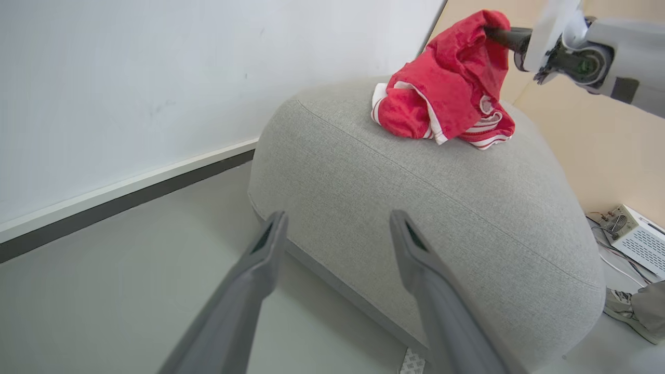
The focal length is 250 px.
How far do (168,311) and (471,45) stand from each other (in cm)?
60.4

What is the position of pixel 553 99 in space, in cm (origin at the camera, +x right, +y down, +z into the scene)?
(110.5, -49.6, 121.4)

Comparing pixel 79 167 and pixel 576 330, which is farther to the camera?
pixel 79 167

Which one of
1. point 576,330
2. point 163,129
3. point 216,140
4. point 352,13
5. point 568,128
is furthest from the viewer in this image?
point 568,128

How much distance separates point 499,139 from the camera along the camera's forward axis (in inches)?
15.32

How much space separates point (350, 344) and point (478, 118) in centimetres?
43.7

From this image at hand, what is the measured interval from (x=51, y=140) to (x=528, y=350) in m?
0.715

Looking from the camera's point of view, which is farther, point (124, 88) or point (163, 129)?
point (163, 129)

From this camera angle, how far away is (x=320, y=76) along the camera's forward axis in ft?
2.671

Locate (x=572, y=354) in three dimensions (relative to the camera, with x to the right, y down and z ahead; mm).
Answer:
(616, 400, 607)

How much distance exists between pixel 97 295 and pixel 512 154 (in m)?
0.714

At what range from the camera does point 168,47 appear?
0.403 metres

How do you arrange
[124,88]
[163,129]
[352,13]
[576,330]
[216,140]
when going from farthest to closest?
1. [352,13]
2. [216,140]
3. [163,129]
4. [124,88]
5. [576,330]

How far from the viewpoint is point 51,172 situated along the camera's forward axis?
36.2cm

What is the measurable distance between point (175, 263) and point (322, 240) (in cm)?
28.7

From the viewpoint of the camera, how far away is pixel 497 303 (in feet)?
1.010

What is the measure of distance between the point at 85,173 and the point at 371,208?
475mm

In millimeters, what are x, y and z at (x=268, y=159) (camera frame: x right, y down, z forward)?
(-105, -64, 413)

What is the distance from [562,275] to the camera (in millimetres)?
294

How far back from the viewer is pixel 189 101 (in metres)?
0.492

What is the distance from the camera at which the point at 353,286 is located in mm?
420

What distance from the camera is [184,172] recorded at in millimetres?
575

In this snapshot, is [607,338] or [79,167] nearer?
[79,167]
